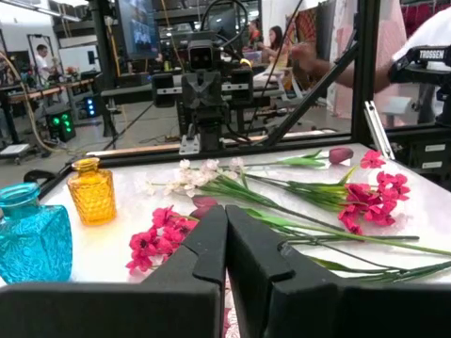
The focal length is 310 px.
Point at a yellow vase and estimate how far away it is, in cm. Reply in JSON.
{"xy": [90, 184], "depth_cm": 49.5}
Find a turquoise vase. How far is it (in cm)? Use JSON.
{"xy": [27, 242], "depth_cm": 31.6}
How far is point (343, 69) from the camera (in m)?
0.711
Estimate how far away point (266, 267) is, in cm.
6.5
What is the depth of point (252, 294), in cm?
7.5
